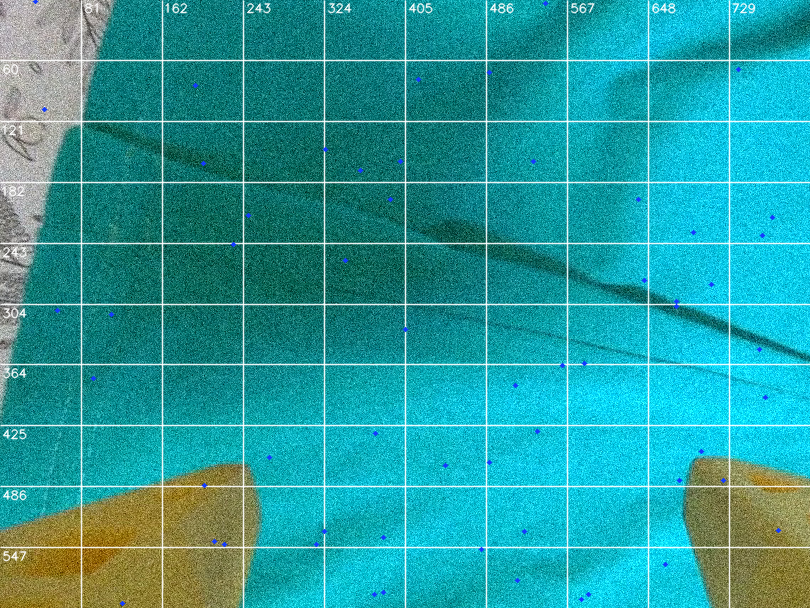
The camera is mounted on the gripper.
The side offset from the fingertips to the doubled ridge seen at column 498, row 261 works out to 0.4 in right.
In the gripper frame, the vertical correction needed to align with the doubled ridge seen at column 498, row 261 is 0.3 in up.
